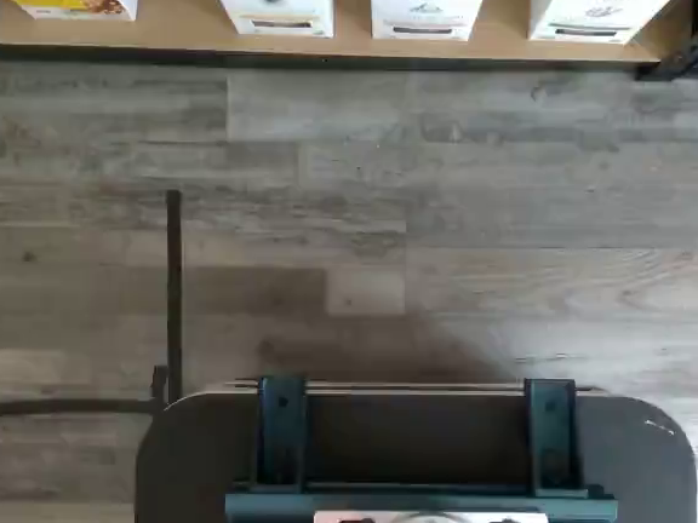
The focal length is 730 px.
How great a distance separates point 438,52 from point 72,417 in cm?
69.2

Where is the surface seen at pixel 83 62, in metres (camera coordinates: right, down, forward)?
(-0.360, -0.269, 1.012)

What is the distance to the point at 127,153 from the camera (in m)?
1.013

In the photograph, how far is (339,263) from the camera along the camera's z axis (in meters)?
0.995

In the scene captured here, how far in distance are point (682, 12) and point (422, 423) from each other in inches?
24.63

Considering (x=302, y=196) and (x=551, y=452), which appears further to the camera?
(x=302, y=196)

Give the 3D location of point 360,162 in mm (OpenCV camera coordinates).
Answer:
(16, -134, 998)

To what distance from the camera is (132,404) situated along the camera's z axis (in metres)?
1.010

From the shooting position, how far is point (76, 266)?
1.015 meters

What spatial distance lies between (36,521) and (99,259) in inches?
14.62

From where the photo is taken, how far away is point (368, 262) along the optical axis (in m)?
0.993

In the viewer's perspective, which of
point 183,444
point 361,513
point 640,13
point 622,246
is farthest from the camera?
point 622,246

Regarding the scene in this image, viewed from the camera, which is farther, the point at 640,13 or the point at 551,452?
the point at 640,13

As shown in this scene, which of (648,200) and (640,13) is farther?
(648,200)

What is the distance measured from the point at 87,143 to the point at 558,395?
0.715m

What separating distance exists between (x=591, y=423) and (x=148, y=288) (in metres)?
0.621

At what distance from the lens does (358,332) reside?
990 millimetres

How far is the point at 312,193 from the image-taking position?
100.0 centimetres

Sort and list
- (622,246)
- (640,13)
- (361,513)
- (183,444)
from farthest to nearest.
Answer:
(622,246) → (640,13) → (183,444) → (361,513)

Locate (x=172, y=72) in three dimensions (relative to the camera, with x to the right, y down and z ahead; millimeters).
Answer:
(-239, -256, 1009)

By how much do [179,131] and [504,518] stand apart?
0.677 meters

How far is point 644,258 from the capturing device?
38.50 inches

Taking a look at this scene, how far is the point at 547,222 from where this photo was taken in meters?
0.985
